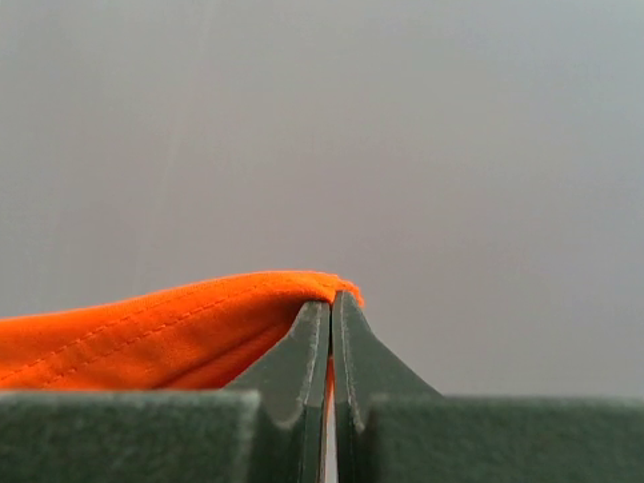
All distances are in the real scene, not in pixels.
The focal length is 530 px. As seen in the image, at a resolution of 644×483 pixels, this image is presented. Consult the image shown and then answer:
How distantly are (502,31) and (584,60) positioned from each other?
4.49 inches

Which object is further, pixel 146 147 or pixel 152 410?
pixel 146 147

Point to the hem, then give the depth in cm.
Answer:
(111, 338), 13.6 cm

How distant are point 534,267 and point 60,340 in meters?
0.706

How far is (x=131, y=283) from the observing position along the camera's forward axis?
949 millimetres

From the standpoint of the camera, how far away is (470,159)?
0.737m

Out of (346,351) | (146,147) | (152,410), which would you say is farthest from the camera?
(146,147)

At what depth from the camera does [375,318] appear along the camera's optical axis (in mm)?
824

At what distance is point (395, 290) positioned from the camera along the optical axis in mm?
806

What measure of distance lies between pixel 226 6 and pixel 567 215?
1.942ft

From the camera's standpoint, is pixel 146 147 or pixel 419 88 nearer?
pixel 419 88

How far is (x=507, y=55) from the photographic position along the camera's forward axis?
0.696 metres

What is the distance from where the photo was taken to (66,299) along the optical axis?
3.278ft

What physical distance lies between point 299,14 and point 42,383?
0.738 metres

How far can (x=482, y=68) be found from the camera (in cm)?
71.0

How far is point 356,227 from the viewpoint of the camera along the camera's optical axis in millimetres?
806

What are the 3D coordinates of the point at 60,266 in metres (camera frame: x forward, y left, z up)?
(0.989, 0.488, -0.046)

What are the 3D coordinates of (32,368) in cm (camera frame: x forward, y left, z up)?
(13.6, 7.4, -3.3)
